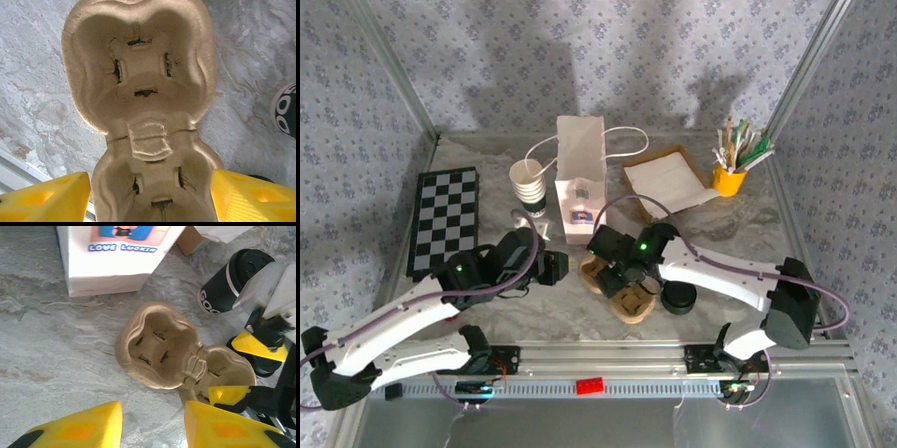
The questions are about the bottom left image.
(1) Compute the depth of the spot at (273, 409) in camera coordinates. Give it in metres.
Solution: Roughly 0.126 metres.
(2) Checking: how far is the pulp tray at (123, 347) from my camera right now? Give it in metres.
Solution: 0.233 metres from the camera.
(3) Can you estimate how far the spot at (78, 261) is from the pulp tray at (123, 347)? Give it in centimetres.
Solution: Around 10.7 centimetres, point to point.
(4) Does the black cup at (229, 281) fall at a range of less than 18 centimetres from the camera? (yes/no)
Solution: No.
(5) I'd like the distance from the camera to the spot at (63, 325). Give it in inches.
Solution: I'd say 11.1 inches.
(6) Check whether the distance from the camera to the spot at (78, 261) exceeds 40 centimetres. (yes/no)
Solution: No.
